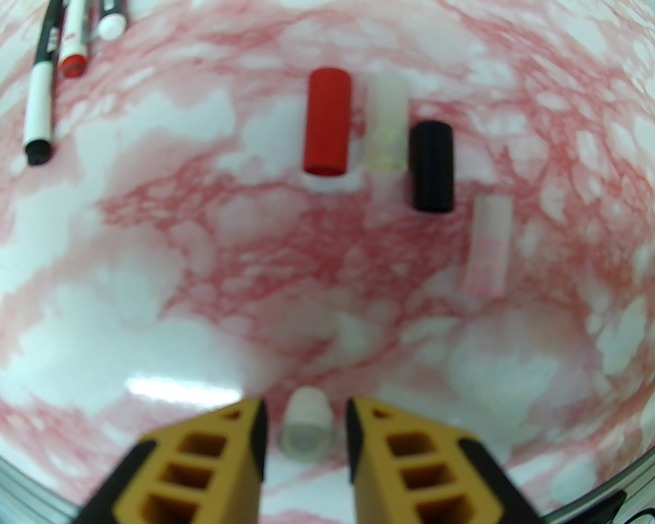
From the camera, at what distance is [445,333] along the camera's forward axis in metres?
0.12

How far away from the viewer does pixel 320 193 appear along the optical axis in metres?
0.12

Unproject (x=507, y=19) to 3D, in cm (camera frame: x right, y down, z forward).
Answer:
(10.6, -12.0, 12.1)

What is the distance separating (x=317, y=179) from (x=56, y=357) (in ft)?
0.49

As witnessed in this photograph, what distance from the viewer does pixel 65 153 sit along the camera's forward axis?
0.13 m

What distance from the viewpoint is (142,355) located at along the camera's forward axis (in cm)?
12.1

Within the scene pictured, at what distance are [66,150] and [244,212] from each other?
0.335 ft

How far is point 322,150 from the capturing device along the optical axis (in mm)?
109

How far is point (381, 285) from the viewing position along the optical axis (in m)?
0.12

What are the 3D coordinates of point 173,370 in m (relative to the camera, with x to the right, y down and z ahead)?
(-0.053, 0.048, 0.120)

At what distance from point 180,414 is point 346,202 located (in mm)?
106

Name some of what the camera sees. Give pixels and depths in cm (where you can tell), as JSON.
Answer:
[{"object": "black cap", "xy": [432, 166], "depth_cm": 10.7}, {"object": "red cap", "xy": [328, 122], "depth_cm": 10.9}, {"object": "small white cap", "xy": [306, 428], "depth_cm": 9.2}, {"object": "clear cap", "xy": [387, 122]}, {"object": "pale pinkish cap", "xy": [487, 245], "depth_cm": 10.8}]

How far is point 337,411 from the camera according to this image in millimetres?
116

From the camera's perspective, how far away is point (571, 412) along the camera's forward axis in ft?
0.35
